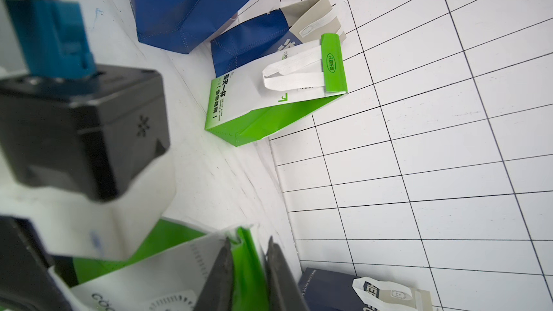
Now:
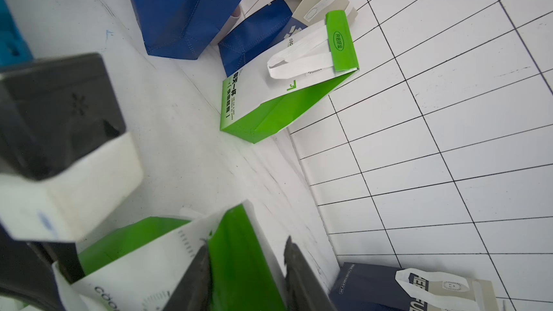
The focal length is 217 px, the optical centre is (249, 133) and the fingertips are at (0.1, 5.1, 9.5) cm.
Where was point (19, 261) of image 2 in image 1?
[17, 265]
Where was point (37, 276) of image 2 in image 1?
[33, 282]
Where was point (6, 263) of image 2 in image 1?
[2, 267]
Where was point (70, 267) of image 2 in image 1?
[63, 272]
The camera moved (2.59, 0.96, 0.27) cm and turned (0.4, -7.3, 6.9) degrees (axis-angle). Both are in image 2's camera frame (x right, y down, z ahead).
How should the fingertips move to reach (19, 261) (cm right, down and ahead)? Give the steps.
In image 1: (17, 265)
Lens distortion: small
Corrected for the turn = (17, 265) rotated by (-0.4, 7.3, -6.9) degrees = (83, 275)
Disparity in x = 83 - 19 = 64 px
Pixels from centre = 83 - 249 = -166 px
Depth = (focal length * move right - pixels from centre * move ahead) / disparity = (217 * 2.59 - (-166) * 0.27) / 64 = (562.03 - (-44.82)) / 64 = 606.85 / 64 = 9.5 cm
Right of the camera ≈ -10.1 cm
Down from the camera ≈ 5.2 cm
Offset = (right, down, depth) - fingertips = (-10.1, 5.2, 9.5) - (0.1, 5.1, 9.5) = (-10.2, 0.1, 0.0) cm
If I closed now, would that point be between the fingertips? no
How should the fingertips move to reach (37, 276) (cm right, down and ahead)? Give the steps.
In image 1: (33, 282)
Lens distortion: small
Corrected for the turn = (33, 282) rotated by (-0.4, 7.3, -6.9) degrees = (98, 290)
Disparity in x = 98 - 37 = 61 px
Pixels from centre = 98 - 249 = -151 px
Depth = (focal length * move right - pixels from centre * move ahead) / disparity = (217 * 2.59 - (-151) * 0.27) / 61 = (562.03 - (-40.77)) / 61 = 602.8 / 61 = 9.9 cm
Right of the camera ≈ -9.7 cm
Down from the camera ≈ 6.1 cm
Offset = (right, down, depth) - fingertips = (-9.7, 6.1, 9.9) - (0.1, 5.1, 9.5) = (-9.8, 1.0, 0.4) cm
If I closed now, would that point be between the fingertips? no
